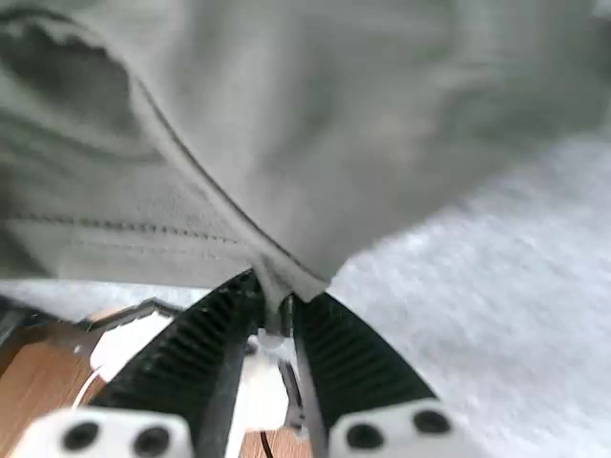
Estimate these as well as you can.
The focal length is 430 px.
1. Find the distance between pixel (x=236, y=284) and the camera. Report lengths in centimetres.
12.4 cm
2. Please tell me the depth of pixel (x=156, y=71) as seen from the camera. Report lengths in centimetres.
12.1 cm
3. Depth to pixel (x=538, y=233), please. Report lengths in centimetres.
13.3 cm
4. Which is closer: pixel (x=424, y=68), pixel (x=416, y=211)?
Pixel (x=424, y=68)
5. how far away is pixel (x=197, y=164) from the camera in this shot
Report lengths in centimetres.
13.8 cm
